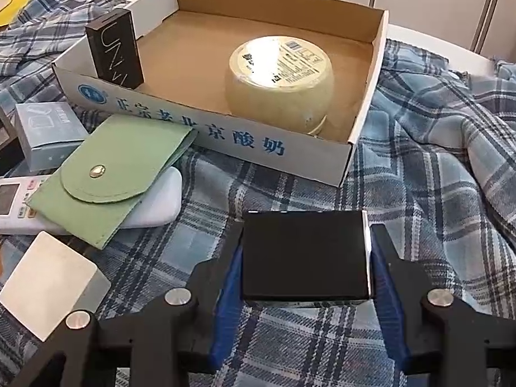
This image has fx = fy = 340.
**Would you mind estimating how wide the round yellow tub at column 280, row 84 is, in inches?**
For the round yellow tub at column 280, row 84, the width is 2.5 in.

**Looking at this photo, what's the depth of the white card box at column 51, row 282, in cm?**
The white card box at column 51, row 282 lies at roughly 12.0 cm from the camera.

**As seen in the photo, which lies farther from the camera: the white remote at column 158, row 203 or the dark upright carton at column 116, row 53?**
Ranking the white remote at column 158, row 203 and the dark upright carton at column 116, row 53 by depth, the farther comes out as the dark upright carton.

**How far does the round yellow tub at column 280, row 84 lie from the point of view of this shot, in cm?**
The z-distance from the camera to the round yellow tub at column 280, row 84 is 19.8 cm.

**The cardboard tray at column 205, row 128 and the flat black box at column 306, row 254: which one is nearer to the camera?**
In this photo, of the cardboard tray at column 205, row 128 and the flat black box at column 306, row 254, the one closer to the camera is the flat black box.

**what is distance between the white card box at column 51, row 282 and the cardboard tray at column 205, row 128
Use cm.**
The white card box at column 51, row 282 and the cardboard tray at column 205, row 128 are 12.6 cm apart.

